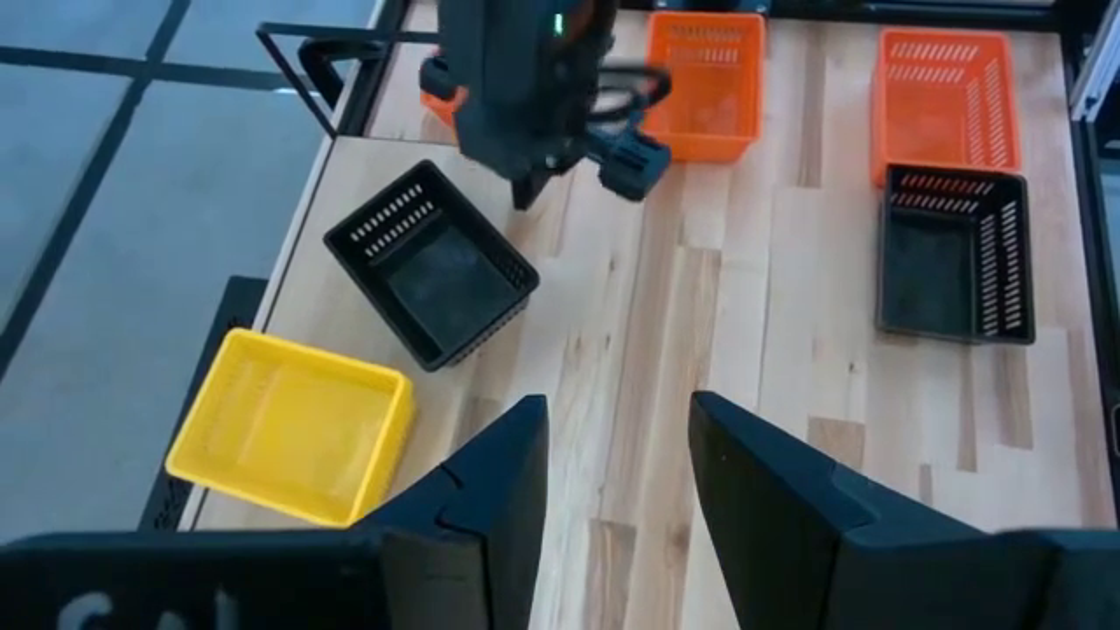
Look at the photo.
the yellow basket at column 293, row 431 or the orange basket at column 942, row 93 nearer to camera The yellow basket
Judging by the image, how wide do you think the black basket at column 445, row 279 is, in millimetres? Around 158 mm
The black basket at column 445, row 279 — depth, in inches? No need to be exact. Around 21 in
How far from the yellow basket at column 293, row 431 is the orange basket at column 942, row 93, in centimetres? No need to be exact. Around 70 cm
